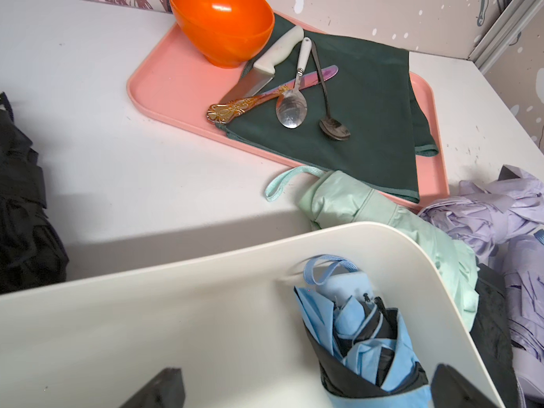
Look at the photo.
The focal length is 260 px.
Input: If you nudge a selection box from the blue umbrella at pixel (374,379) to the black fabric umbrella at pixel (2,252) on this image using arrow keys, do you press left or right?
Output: left
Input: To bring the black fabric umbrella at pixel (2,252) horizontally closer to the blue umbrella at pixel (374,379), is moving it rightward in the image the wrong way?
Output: no
